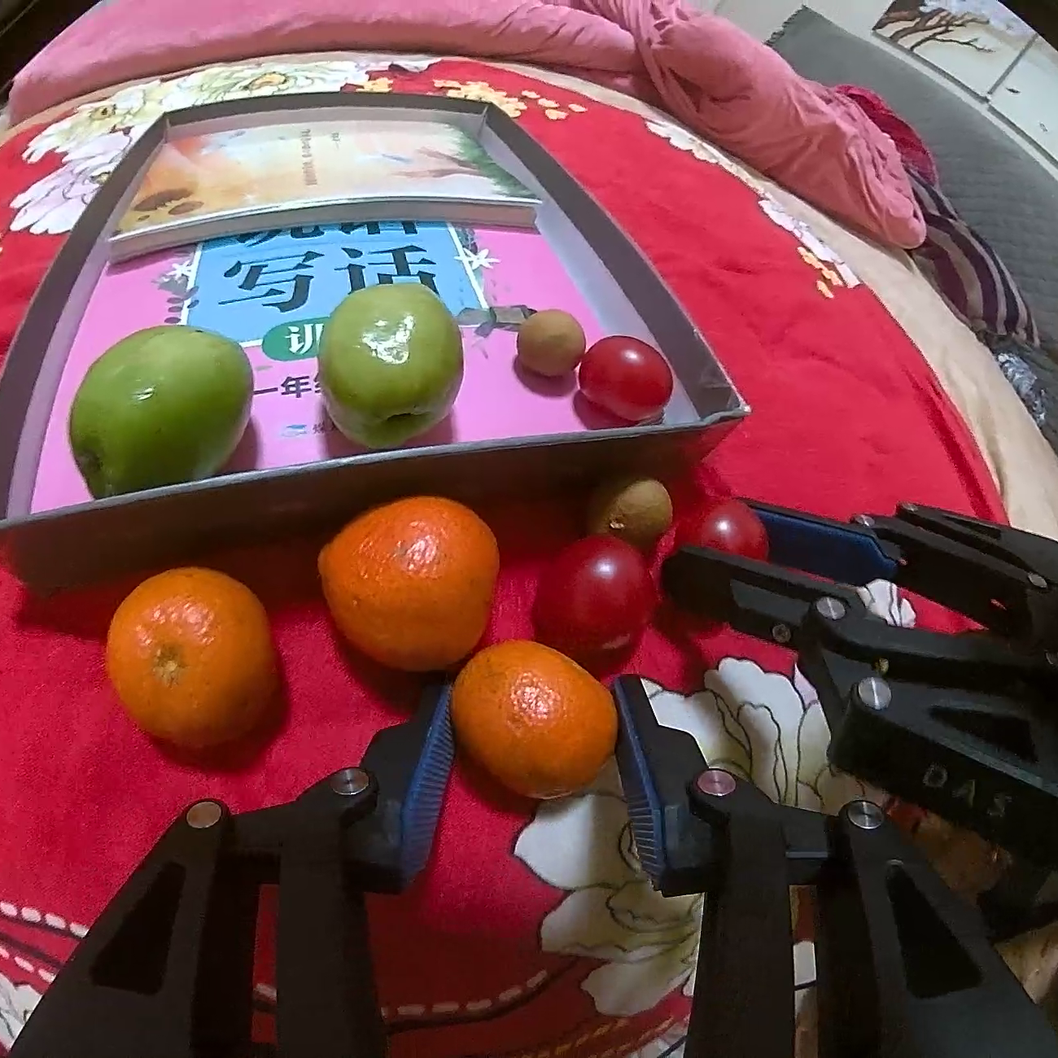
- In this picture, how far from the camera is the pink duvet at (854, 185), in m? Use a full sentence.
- The pink duvet has a depth from the camera of 0.474 m.
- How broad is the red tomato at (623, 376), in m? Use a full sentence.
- The real width of the red tomato at (623, 376) is roughly 0.031 m.
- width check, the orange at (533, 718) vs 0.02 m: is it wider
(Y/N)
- Y.
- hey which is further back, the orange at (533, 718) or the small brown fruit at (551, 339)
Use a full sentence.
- Comparing the small brown fruit at (551, 339) and the orange at (533, 718), the more distant object is the small brown fruit.
